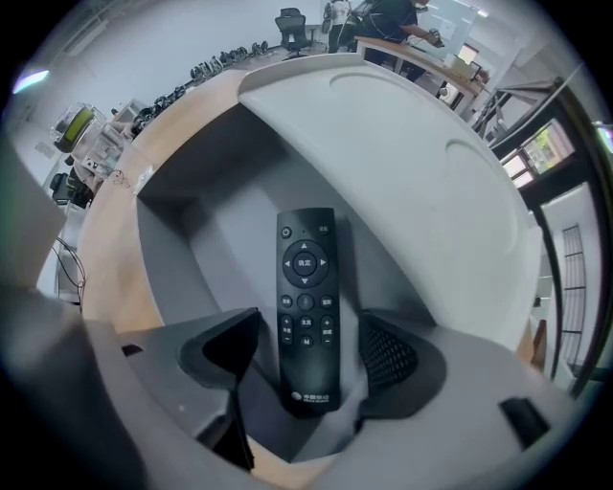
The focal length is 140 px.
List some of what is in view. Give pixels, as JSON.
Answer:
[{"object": "remote control", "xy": [307, 297]}]

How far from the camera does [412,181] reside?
0.182ft
